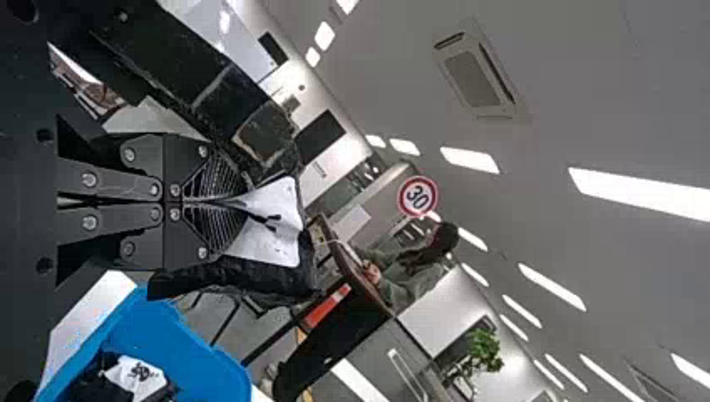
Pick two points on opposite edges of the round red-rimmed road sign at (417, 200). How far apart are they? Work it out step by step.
Physical size ≈ 46.2 cm
Edges: (417, 176), (417, 216)
Size in pixels = 216 − 176 = 40 px
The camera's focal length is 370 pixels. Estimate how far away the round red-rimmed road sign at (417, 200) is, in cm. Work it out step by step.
Distance from the camera = focal length × physical size ÷ size in pixels = 370 × 46.2 ÷ 40 = 427.4 cm
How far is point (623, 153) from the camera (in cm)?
234.7
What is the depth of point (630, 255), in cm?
306.6
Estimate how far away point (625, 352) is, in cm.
433.6
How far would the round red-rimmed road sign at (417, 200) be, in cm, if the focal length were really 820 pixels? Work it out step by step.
Distance from the camera = focal length × physical size ÷ size in pixels = 820 × 46.2 ÷ 40 = 947.1 cm
